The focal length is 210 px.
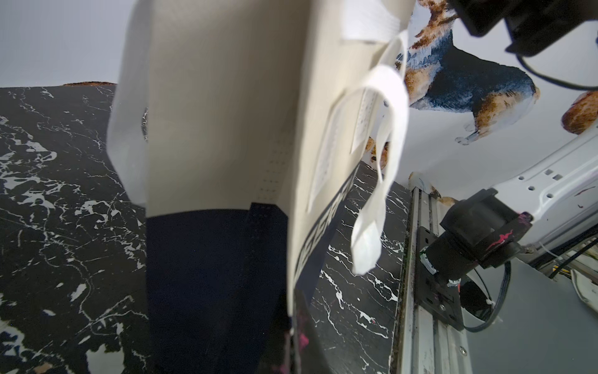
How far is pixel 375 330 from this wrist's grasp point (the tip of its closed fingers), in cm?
23.8

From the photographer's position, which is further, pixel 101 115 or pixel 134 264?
pixel 101 115

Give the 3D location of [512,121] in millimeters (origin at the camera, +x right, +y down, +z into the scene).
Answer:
(509, -133, 481)

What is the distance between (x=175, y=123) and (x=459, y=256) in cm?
42.5

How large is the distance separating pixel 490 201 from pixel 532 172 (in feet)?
0.214

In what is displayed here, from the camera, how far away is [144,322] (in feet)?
0.634

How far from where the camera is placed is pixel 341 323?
0.257 meters

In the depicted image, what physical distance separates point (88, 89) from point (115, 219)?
1.126 feet

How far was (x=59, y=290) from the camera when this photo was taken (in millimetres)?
189

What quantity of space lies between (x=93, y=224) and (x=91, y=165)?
0.106 metres

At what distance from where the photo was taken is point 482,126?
0.511 metres

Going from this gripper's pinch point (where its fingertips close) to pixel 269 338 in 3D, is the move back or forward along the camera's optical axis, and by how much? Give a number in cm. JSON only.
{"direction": "back", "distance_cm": 2.9}

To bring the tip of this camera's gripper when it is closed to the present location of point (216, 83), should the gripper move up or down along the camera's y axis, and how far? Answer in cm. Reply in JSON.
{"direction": "up", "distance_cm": 7.8}

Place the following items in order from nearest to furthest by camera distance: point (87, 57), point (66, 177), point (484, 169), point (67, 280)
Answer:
1. point (67, 280)
2. point (66, 177)
3. point (87, 57)
4. point (484, 169)

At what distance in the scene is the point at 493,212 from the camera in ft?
0.970

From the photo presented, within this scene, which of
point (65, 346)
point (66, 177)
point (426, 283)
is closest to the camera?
point (65, 346)

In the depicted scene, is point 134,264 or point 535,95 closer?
point 134,264

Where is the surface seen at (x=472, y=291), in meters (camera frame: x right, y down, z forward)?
(0.329, 0.185, 0.379)

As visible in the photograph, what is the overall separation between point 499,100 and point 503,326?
1.444 ft

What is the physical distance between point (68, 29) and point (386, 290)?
719mm

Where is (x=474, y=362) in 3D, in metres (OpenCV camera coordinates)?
(0.245, 0.226, 0.280)

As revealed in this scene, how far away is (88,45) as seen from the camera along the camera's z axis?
1.410 feet

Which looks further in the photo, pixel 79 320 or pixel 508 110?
pixel 508 110

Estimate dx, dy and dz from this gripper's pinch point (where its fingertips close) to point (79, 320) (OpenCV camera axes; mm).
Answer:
(-184, 61, 84)

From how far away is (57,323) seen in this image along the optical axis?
0.173 meters

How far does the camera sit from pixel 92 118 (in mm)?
366

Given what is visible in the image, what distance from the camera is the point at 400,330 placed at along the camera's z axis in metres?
0.280
